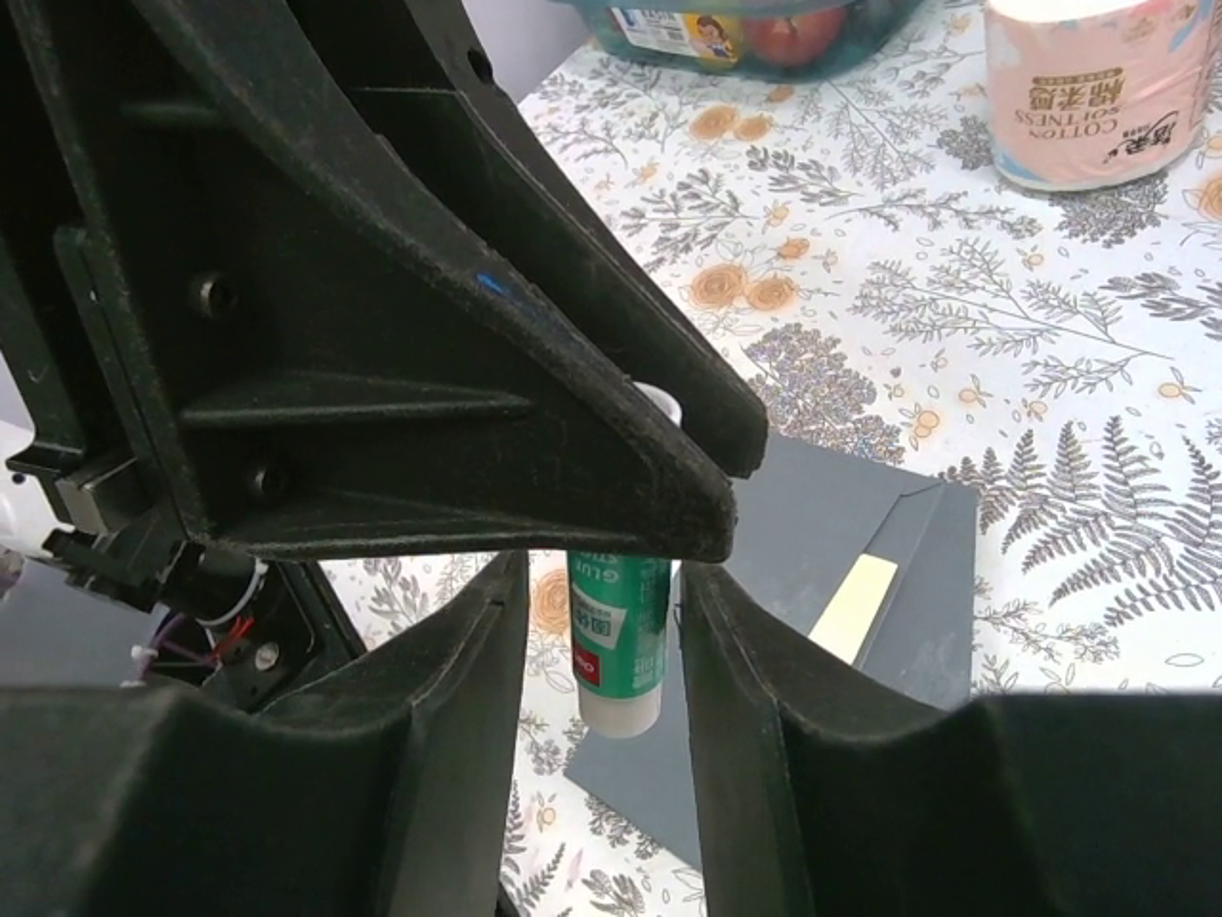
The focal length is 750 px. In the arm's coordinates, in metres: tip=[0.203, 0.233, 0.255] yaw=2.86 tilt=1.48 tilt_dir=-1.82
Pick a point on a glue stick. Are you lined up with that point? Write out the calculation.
Glue stick: pixel (617, 593)
Going straight down, the gripper lands at: (604, 563)
Offset right in the picture ≈ 0.007 m
Offset up in the picture ≈ -0.013 m
Picture right, in the arm's axes = (cos(yaw), sin(yaw)) = (cos(2.86), sin(2.86)) = (-0.961, 0.278)
Picture up, in the arm's axes = (-sin(yaw), cos(yaw)) = (-0.278, -0.961)
Move = offset right * picture right + offset up * picture up = 0.007 * (-0.961, 0.278) + (-0.013) * (-0.278, -0.961) = (-0.003, 0.014) m
Target = tip + move = (0.203, 0.233) + (-0.003, 0.014) = (0.200, 0.247) m
Length of the move = sqrt((-0.003)^2 + 0.014^2) = 0.014 m
Lined up (within 0.02 m)? 0.014 < 0.02, so yes
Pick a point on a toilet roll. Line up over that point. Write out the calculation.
Toilet roll: pixel (1096, 81)
Going straight down, the gripper lands at: (604, 563)
Offset right in the picture ≈ 0.195 m
Offset up in the picture ≈ 0.300 m
Picture right, in the arm's axes = (cos(yaw), sin(yaw)) = (cos(2.86), sin(2.86)) = (-0.961, 0.278)
Picture up, in the arm's axes = (-sin(yaw), cos(yaw)) = (-0.278, -0.961)
Move = offset right * picture right + offset up * picture up = 0.195 * (-0.961, 0.278) + 0.300 * (-0.278, -0.961) = (-0.271, -0.234) m
Target = tip + move = (0.203, 0.233) + (-0.271, -0.234) = (-0.068, -0.001) m
Length of the move = sqrt((-0.271)^2 + (-0.234)^2) = 0.358 m
Lined up before the move (within 0.02 m)? 0.358 >= 0.02, so no
